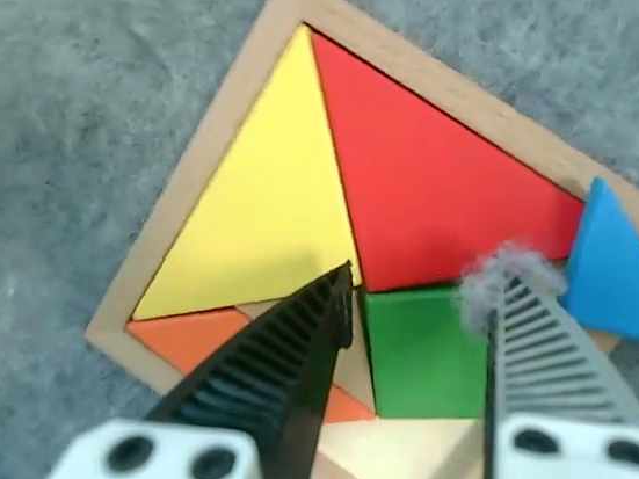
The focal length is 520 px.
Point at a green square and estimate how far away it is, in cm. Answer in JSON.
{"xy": [419, 353], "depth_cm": 14.0}
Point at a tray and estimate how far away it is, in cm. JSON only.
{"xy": [224, 128], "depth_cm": 14.2}
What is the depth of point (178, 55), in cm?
15.0
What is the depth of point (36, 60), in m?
0.158
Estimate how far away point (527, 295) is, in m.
0.110
